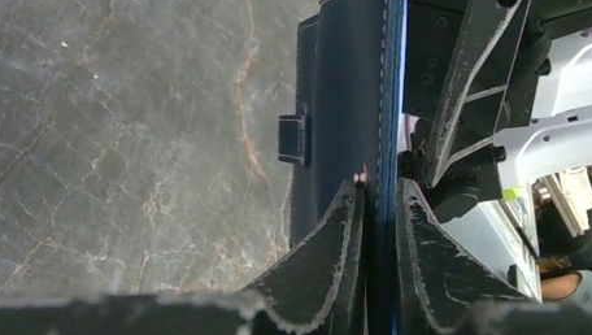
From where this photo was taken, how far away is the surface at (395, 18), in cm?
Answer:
12.2 cm
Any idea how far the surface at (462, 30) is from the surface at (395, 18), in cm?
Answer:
9.2 cm
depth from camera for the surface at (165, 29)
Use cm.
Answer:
40.5 cm
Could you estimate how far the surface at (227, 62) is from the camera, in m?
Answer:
0.452 m
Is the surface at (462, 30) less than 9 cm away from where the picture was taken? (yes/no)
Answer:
no
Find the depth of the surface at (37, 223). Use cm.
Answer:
29.2 cm
